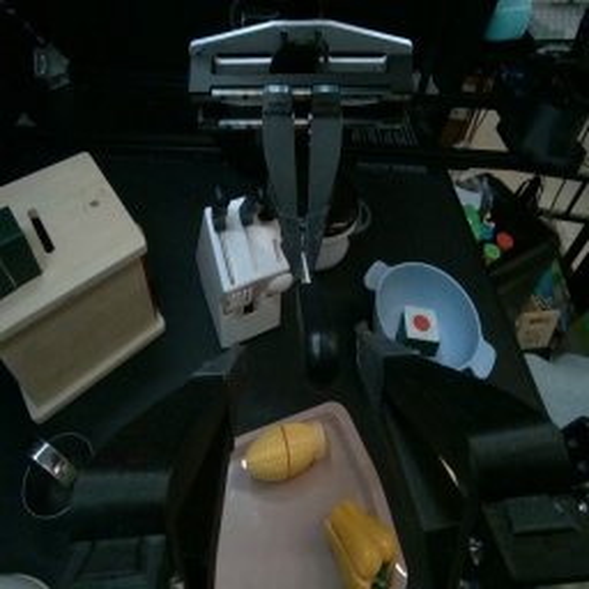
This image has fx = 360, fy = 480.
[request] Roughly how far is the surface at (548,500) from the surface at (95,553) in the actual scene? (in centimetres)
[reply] 9.0 cm
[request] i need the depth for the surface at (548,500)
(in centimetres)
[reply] 7.2 cm
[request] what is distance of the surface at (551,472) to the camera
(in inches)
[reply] 2.8 in
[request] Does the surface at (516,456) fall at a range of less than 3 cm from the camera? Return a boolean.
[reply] False
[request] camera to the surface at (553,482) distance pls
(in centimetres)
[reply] 7.2 cm
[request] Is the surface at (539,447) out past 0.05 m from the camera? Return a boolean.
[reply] True
